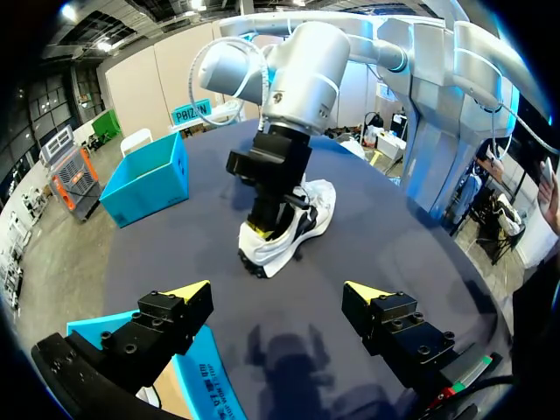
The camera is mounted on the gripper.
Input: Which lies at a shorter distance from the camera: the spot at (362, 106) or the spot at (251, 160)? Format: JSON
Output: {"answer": "spot at (251, 160)"}
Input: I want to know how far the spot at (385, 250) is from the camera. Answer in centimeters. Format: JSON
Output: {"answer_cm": 36.7}
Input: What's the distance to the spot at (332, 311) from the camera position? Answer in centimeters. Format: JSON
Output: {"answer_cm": 29.2}
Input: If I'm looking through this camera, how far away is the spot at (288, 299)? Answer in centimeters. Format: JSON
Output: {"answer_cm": 31.8}
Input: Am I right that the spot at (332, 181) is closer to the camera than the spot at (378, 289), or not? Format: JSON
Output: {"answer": false}
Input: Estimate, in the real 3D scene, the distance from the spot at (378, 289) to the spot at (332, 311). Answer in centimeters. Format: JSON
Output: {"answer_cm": 10.5}
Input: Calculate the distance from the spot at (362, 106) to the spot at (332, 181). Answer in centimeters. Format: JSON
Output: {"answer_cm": 279.9}
